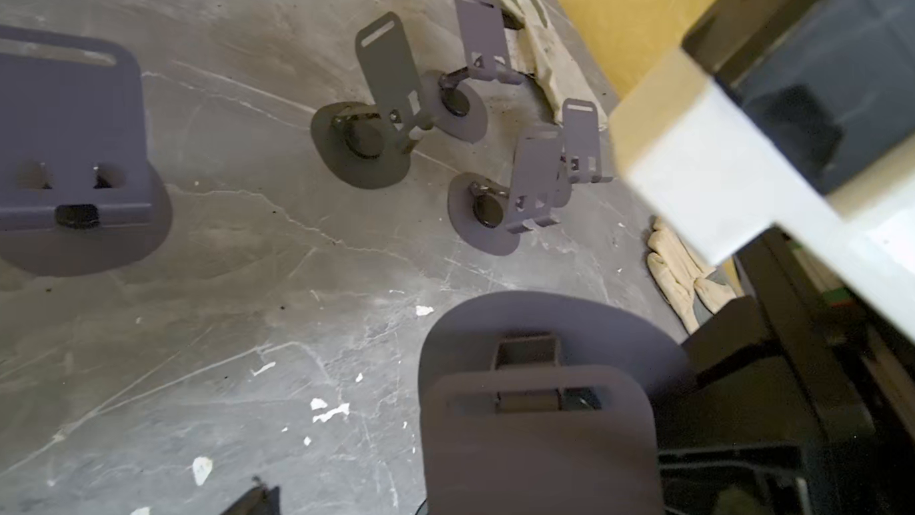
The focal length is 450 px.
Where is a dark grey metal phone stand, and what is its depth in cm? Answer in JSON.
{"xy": [70, 198], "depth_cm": 21.5}
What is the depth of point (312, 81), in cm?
38.5
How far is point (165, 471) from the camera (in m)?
0.23
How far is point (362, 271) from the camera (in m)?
0.34
